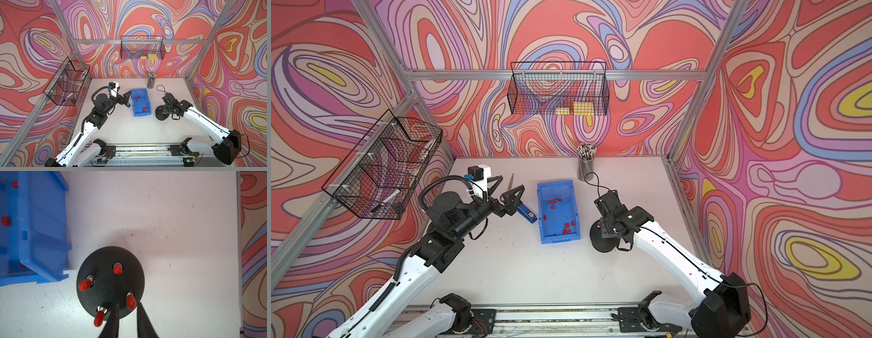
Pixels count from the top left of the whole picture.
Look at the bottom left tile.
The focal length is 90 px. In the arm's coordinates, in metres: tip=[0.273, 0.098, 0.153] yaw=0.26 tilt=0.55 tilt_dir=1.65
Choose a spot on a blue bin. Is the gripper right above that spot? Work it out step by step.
Blue bin: pixel (43, 243)
Going straight down, the gripper lands at: (129, 305)
Error right in the image ≈ -0.127 m
Error up in the image ≈ 0.069 m
Image right, in the arm's axes = (cos(yaw), sin(yaw)) = (cos(0.26), sin(0.26)) = (0.966, 0.257)
Image up, in the arm's axes = (-sin(yaw), cos(yaw)) = (-0.257, 0.966)
Move = error right · image right + error up · image up = -0.127 · (0.966, 0.257) + 0.069 · (-0.257, 0.966) = (-0.140, 0.034) m
Goal = tip + move = (0.273, 0.098) + (-0.140, 0.034) = (0.133, 0.132) m
Distance to move = √((-0.140)² + 0.034²) = 0.144 m
Lined up (within 0.02 m)? 0.144 ≥ 0.02, so no
